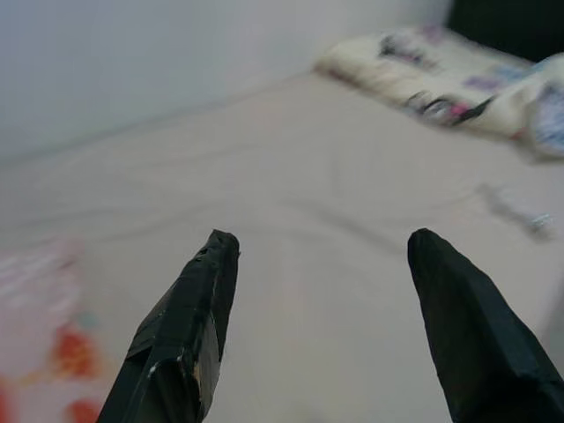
[request] Need depth of pixel column 152, row 361 from the camera.
1) 3.1 cm
2) 6.0 cm
[reply] 2
[request] Need to know how much deeper pixel column 538, row 66 is than pixel column 291, row 259.
1) 48.8 cm
2) 33.2 cm
[reply] 1
[request] From the camera, how far is pixel column 396, row 63?
1) 109.5 cm
2) 26.1 cm
3) 53.5 cm
[reply] 1
[request] What's the depth of pixel column 195, row 161 in this frame?
1) 324.7 cm
2) 158.9 cm
3) 38.1 cm
4) 77.8 cm
[reply] 4
[request] Checking: how far is pixel column 77, row 348 from my camera right now?
1) 5.8 cm
2) 10.9 cm
3) 20.3 cm
4) 37.9 cm
[reply] 4
[request] How far away from the viewer does pixel column 425, row 49 sit?
1) 124.0 cm
2) 33.3 cm
3) 64.2 cm
4) 239.4 cm
[reply] 1
